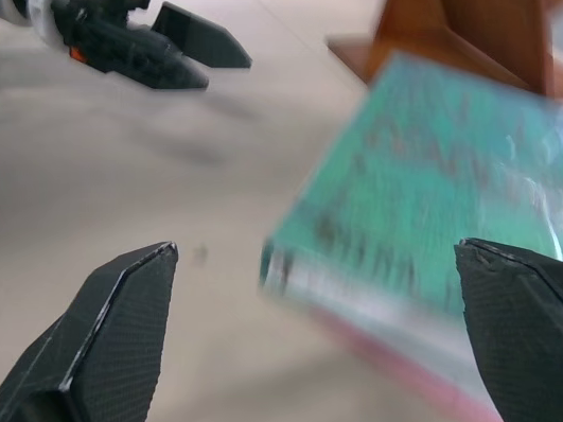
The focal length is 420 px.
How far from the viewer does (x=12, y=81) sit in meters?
0.312

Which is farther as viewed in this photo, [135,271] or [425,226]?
[425,226]

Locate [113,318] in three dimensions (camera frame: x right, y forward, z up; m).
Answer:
(-0.027, 0.067, -0.017)

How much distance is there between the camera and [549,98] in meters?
0.438

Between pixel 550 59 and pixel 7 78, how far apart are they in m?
0.469

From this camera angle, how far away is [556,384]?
2.55 inches

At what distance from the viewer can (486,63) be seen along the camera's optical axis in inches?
18.78

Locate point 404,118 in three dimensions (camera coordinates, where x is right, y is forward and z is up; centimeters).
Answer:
(7.9, 27.0, 6.0)

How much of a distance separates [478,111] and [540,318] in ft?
0.836

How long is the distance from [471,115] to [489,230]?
0.377 feet

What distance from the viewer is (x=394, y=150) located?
24.2 centimetres

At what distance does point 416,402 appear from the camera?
0.191 metres

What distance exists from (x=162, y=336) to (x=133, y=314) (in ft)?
0.061

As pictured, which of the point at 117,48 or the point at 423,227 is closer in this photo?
the point at 423,227

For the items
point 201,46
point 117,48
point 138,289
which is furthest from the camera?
point 201,46

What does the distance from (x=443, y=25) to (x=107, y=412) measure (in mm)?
564

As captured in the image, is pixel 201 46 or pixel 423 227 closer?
pixel 423 227

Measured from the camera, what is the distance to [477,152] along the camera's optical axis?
0.254 meters

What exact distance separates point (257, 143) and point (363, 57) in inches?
7.55

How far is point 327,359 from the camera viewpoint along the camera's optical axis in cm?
19.8

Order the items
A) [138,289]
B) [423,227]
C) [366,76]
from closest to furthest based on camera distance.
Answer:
[138,289], [423,227], [366,76]

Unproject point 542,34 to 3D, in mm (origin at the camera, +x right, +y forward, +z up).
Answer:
(227, 362, 154)

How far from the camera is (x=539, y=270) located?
0.240 feet
